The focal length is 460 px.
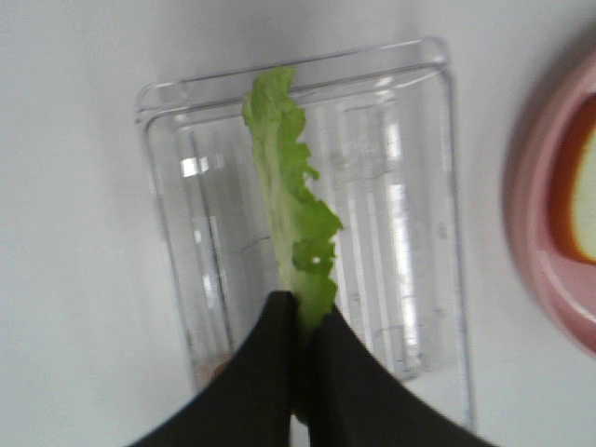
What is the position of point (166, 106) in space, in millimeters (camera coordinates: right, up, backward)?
(-65, 48, -230)

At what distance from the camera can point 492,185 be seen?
0.875 ft

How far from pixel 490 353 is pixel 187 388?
18.4 centimetres

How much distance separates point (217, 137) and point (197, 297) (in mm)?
87

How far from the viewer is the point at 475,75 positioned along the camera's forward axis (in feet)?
0.827

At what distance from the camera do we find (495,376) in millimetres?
292

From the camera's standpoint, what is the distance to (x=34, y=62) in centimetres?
21.7

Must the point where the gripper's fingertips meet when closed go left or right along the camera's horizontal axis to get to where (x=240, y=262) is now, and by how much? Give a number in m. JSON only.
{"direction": "left", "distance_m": 0.030}

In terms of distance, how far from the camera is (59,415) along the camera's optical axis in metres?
0.248

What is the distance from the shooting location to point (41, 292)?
237 millimetres

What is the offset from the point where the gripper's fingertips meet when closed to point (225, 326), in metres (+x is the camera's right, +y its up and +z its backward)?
(-0.039, -0.037, -0.135)

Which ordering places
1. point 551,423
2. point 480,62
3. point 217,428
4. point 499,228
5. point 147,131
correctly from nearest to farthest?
point 217,428 → point 147,131 → point 480,62 → point 499,228 → point 551,423

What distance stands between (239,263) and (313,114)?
9.0 cm

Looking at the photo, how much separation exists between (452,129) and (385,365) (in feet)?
0.470

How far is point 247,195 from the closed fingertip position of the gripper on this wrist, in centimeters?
13.2

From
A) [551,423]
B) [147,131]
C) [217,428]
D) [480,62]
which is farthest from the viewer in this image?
[551,423]

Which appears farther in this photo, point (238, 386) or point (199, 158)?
point (199, 158)

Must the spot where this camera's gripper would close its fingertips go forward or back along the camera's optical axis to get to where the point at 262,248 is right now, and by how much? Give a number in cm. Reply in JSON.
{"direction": "forward", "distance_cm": 13.0}

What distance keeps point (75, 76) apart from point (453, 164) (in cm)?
20.2

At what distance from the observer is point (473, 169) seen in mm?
263

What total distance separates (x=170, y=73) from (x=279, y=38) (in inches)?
2.24

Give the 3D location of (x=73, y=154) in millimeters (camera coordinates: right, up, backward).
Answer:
(-110, 24, -227)

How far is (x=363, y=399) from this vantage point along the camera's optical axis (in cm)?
7.1

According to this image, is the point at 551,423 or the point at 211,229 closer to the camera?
the point at 211,229

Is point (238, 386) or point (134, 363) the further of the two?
point (134, 363)

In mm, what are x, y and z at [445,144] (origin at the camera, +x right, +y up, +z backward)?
(83, 33, -258)

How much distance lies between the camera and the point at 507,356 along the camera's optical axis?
0.953 ft
